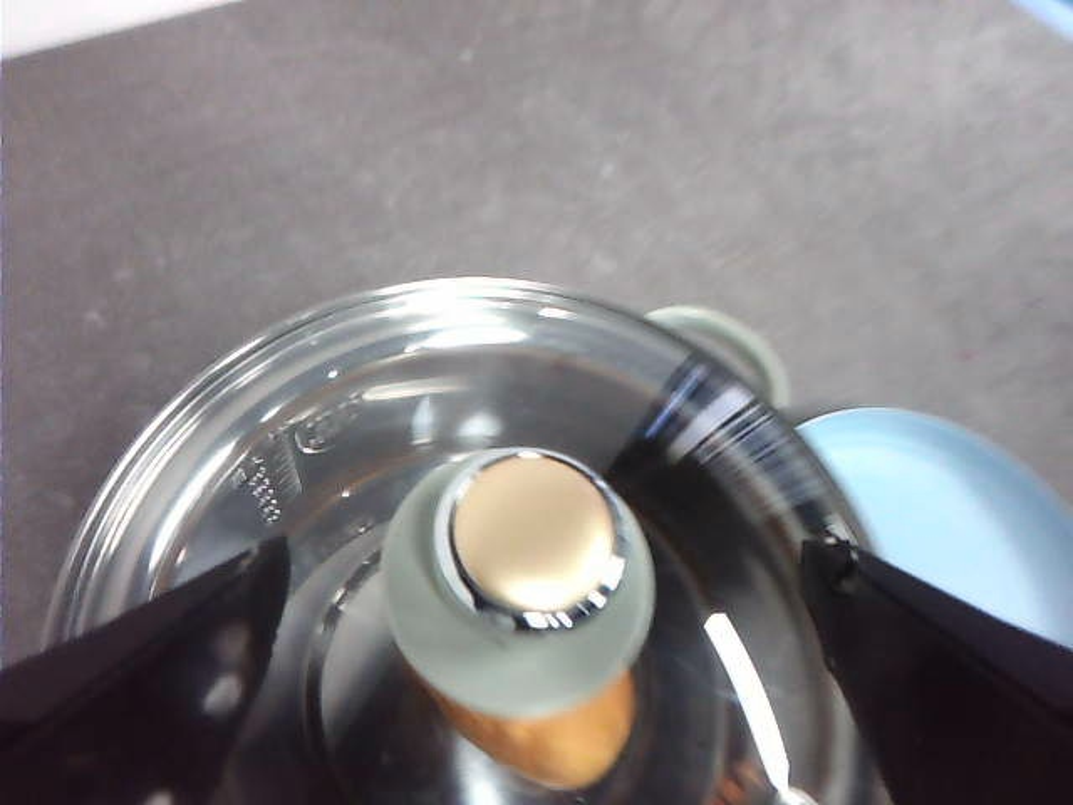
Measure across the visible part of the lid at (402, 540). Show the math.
Actual size ≈ 22.7 cm
Edges: (77, 540), (800, 540)
Size in the image = 800 - 77 = 723 px
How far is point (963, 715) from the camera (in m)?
0.091
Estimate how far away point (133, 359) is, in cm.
40.4
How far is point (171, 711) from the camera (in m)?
0.096
